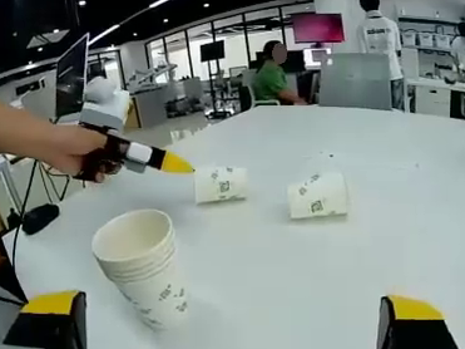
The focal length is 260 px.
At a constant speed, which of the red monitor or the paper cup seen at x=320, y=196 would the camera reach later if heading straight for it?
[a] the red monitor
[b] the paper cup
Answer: [a]
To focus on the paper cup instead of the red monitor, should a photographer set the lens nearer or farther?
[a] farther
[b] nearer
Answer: [b]
